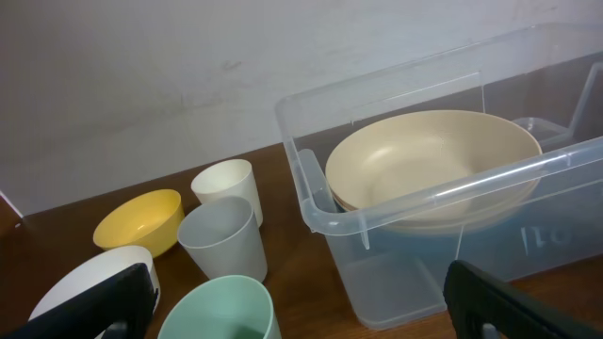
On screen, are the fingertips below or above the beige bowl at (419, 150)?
Below
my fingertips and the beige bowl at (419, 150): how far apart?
34.1 centimeters
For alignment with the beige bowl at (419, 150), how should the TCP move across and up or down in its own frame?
15.1 centimeters to the right, 7.8 centimeters down
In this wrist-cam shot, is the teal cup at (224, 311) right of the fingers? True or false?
False
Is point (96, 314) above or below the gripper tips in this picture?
Below
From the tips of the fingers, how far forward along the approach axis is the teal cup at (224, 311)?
9.1 centimeters
